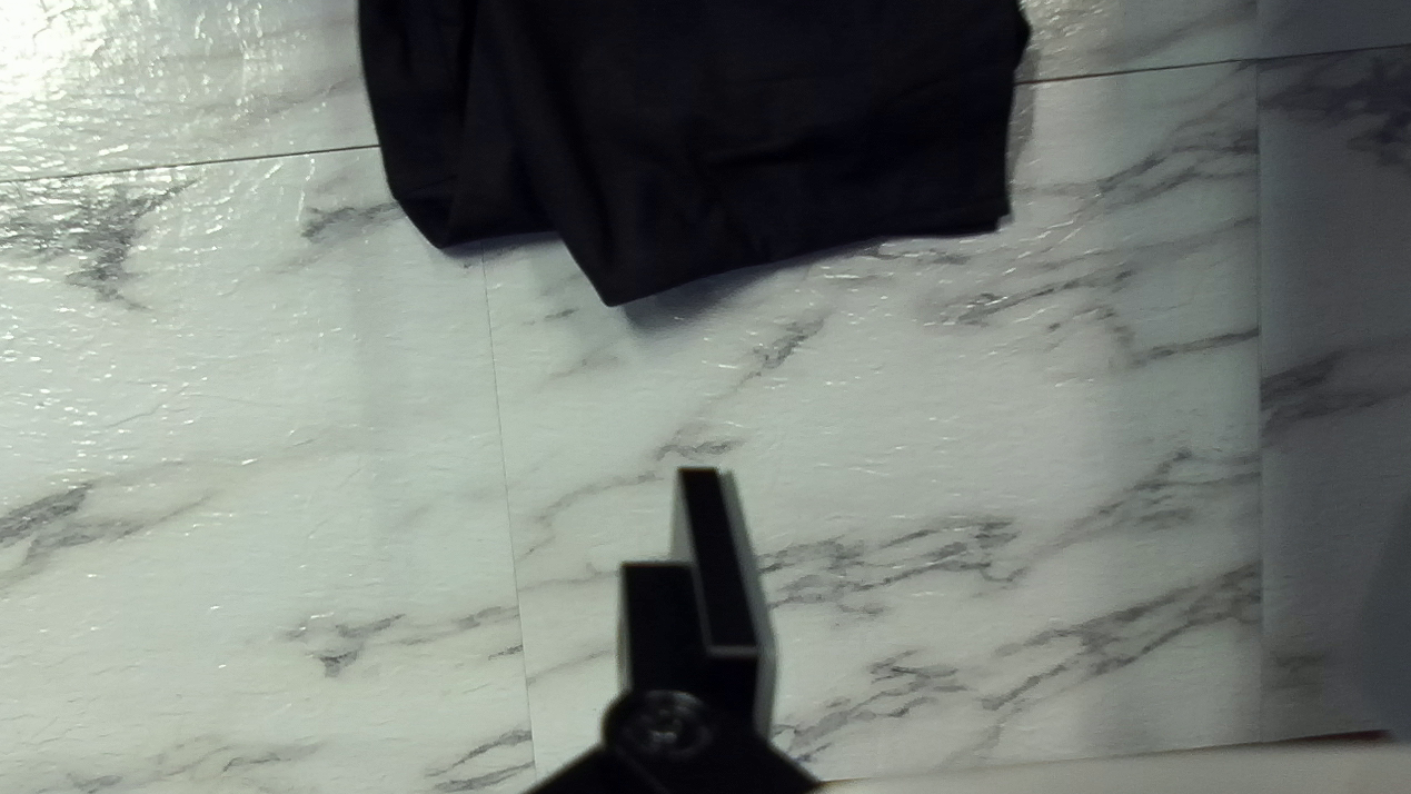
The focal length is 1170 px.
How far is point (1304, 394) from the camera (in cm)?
47.2
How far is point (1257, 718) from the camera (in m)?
0.493
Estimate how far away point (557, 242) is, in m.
0.461
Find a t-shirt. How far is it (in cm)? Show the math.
Position in the image: (754, 90)
Endpoints: (369, 96), (1012, 96)
Size in the image = 1012 - 369 = 643 px
Real size ≈ 24.4 cm
Distance = focal length × real size / size in the image = 1170 × 24.4 / 643 = 44.4 cm
